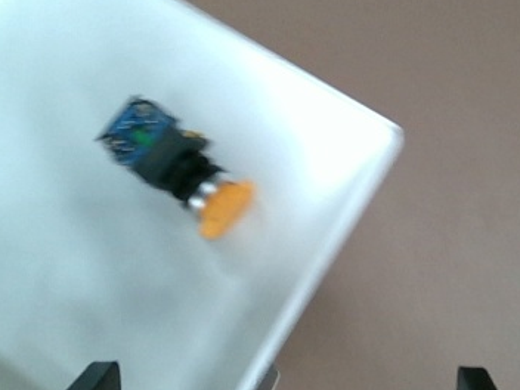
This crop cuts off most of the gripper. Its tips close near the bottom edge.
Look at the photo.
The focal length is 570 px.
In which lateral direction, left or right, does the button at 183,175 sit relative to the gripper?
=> Left.
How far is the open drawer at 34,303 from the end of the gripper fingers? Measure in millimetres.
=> 227 millimetres.
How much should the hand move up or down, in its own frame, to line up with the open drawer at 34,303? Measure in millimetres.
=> Down 34 millimetres.
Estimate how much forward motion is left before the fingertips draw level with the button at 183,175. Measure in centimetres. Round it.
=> 14 centimetres.
